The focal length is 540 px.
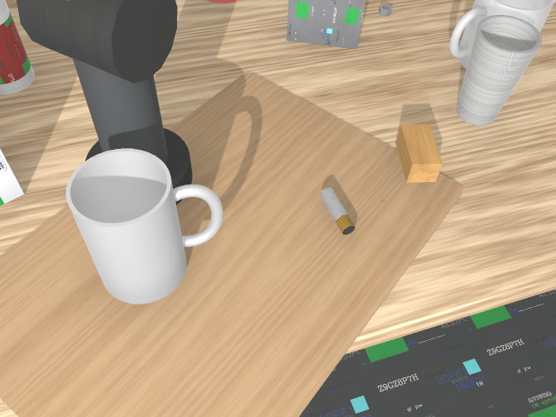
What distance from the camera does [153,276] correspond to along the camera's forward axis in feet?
1.433

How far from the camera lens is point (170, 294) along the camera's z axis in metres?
0.469

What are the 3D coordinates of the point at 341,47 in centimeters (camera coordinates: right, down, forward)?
(8.2, -20.9, 70.0)

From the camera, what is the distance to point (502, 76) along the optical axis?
55.3 centimetres

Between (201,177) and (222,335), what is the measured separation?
0.575ft

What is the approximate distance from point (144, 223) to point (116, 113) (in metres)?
0.108

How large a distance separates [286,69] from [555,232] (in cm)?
35.8

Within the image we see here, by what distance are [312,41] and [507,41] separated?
0.785 ft

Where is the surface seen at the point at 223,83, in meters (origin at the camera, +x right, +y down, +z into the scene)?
(-0.065, -0.150, 0.648)

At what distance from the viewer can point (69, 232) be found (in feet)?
1.659

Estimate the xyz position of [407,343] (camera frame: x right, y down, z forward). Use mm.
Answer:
(330, 345, 1369)

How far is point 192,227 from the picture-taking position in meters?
0.514

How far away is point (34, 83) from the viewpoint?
63.5cm

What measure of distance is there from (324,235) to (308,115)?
0.167 m

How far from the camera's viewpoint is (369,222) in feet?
1.721

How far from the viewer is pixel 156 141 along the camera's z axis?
0.484m

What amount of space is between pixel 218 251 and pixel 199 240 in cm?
3.4

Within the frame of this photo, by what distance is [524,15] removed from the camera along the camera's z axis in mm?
599
